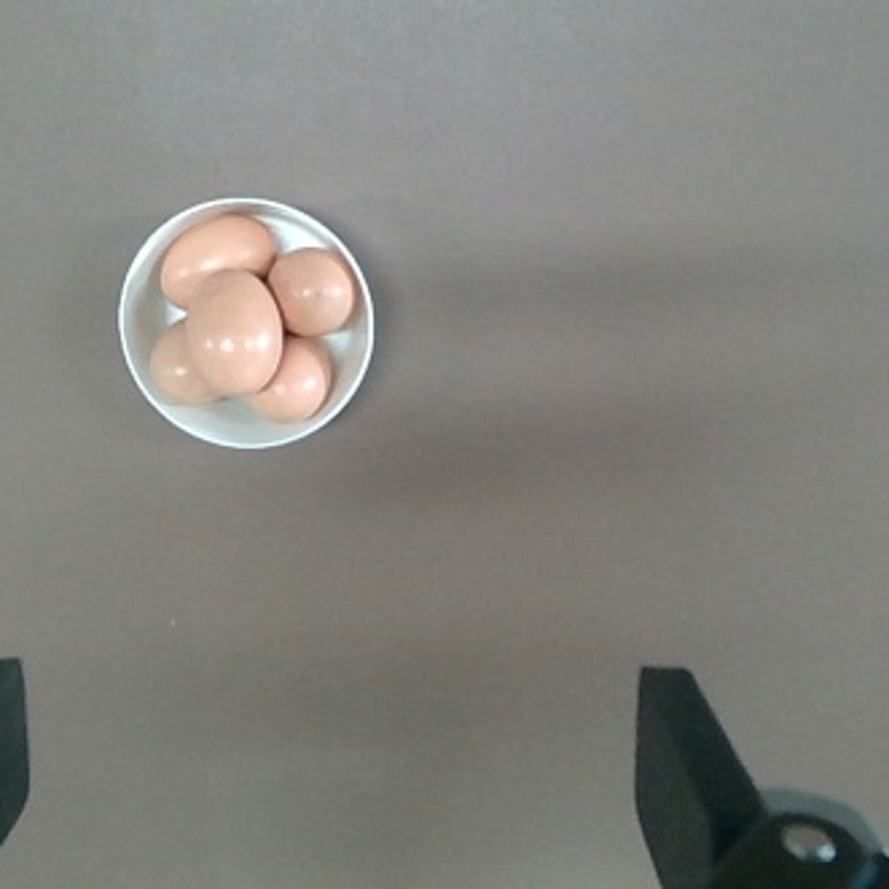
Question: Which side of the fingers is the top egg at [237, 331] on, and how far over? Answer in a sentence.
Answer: The side offset from the fingertips to the top egg at [237, 331] works out to 6.4 cm left.

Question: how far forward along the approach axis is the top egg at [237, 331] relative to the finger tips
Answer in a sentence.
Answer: Moving straight along its axis, the tool tip reaches the level of the top egg at [237, 331] after 30.6 cm.

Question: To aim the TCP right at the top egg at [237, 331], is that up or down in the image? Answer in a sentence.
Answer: The gripper, to aim squarely at the top egg at [237, 331], must move in the image up.

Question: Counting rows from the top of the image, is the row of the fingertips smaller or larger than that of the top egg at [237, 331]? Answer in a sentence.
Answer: The row number is larger for the fingertips.

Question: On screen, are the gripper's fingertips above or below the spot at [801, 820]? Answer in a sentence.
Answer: In the picture, the gripper's fingertips are above the spot at [801, 820].

